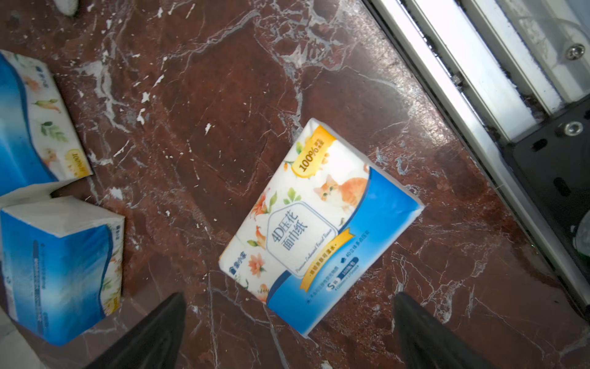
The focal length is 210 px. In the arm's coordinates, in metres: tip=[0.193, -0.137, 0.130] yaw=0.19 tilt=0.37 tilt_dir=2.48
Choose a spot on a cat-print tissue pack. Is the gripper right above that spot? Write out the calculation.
Cat-print tissue pack: at (332, 210)
Going straight down, the gripper lands at: (311, 248)
Error right in the image ≈ 0.013 m
Error up in the image ≈ 0.026 m
Image right, in the arm's axes = (cos(yaw), sin(yaw)) = (cos(0.19), sin(0.19)) = (0.982, 0.189)
Image up, in the arm's axes = (-sin(yaw), cos(yaw)) = (-0.189, 0.982)
Move = error right × image right + error up × image up = 0.013 × (0.982, 0.189) + 0.026 × (-0.189, 0.982) = (0.008, 0.028) m
Goal = tip + move = (0.193, -0.137) + (0.008, 0.028) = (0.201, -0.109) m
Length of the move = √(0.008² + 0.028²) = 0.029 m
Lined up (within 0.02 m)? 0.029 ≥ 0.02, so no
